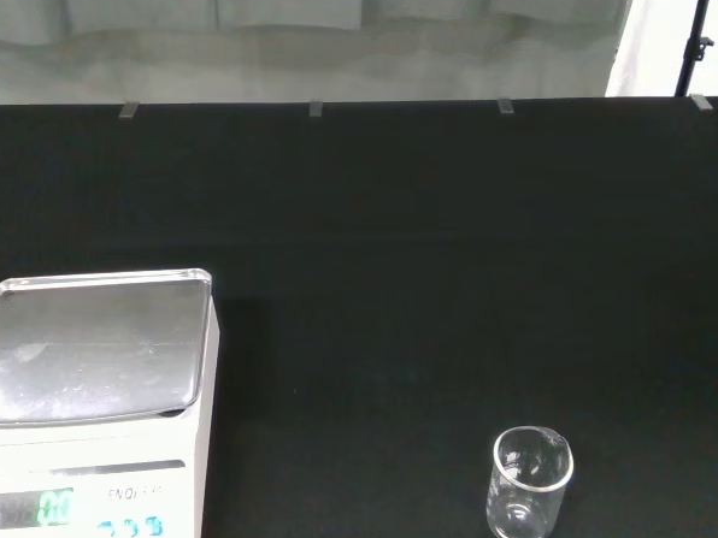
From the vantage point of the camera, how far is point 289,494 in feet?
1.84

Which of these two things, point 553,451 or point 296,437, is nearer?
point 553,451

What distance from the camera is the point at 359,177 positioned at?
896 mm

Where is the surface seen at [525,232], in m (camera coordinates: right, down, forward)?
(0.184, -0.040, 0.813)

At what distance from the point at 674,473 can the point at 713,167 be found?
0.49 m

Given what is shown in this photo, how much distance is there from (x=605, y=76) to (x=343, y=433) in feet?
2.71

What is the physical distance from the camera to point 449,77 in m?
1.16

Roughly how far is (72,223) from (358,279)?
32.7 centimetres

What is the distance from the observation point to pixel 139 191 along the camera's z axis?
867mm

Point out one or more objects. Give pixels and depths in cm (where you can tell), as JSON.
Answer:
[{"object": "beaker", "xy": [529, 485]}, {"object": "scale", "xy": [90, 403], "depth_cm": 53.9}]

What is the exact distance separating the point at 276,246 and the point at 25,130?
16.50 inches

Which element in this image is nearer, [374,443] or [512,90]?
[374,443]

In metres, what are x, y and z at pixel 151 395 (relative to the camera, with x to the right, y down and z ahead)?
(-0.153, 0.093, 0.546)

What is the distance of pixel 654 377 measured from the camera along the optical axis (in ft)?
2.15

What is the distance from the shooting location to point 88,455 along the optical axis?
0.52 metres

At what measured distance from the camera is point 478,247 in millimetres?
793

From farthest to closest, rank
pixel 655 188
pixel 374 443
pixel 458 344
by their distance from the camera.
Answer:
pixel 655 188 > pixel 458 344 > pixel 374 443

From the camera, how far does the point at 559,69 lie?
116.0 centimetres
